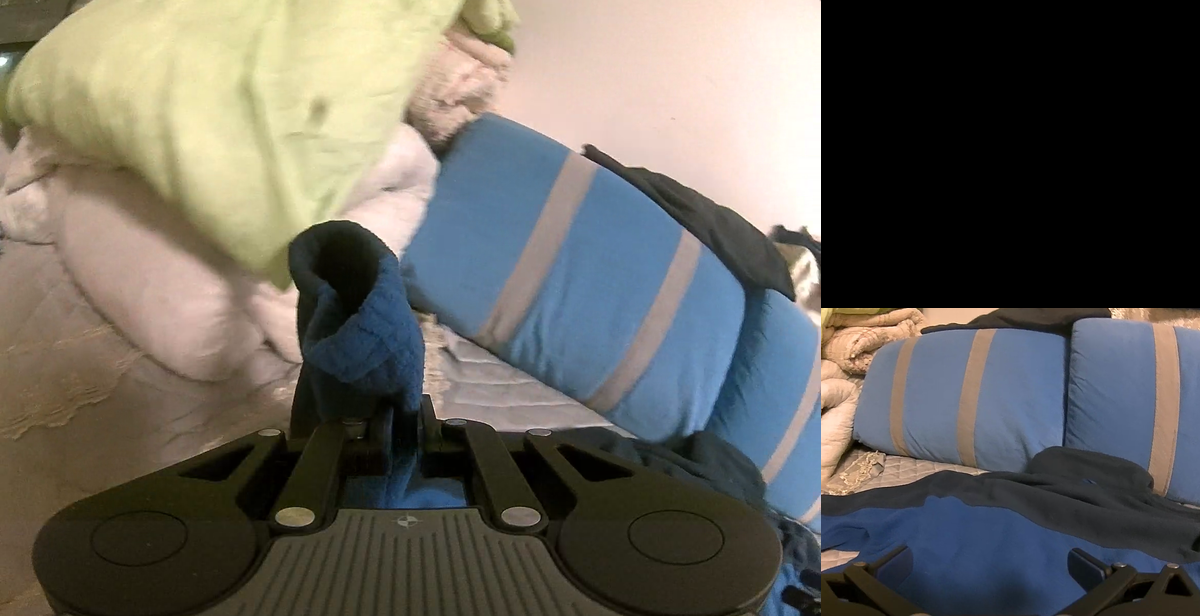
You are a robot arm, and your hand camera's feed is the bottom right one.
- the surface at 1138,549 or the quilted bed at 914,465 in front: surface at 1138,549
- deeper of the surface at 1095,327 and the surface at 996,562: surface at 1095,327
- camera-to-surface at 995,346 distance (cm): 47
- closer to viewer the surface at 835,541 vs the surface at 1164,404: surface at 835,541
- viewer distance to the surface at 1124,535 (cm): 26
